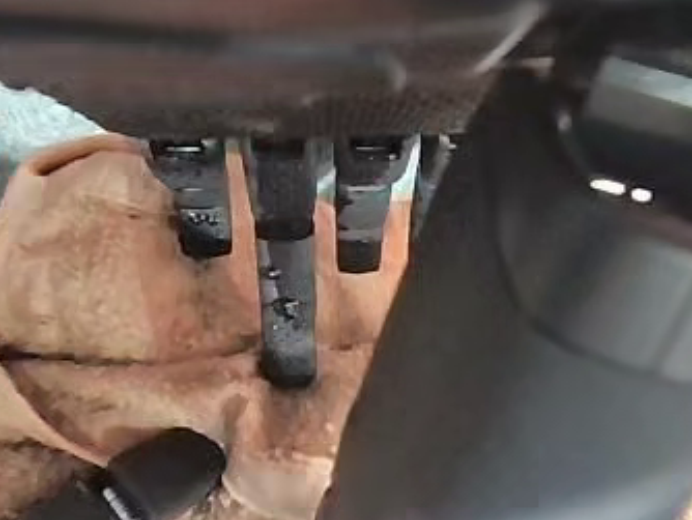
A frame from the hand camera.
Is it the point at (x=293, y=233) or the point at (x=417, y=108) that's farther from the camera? The point at (x=293, y=233), by depth.
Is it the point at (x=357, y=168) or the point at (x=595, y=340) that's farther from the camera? The point at (x=357, y=168), by depth.
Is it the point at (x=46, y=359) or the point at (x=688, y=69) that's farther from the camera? The point at (x=46, y=359), by depth.
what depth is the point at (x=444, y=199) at Depth: 6.6 cm.
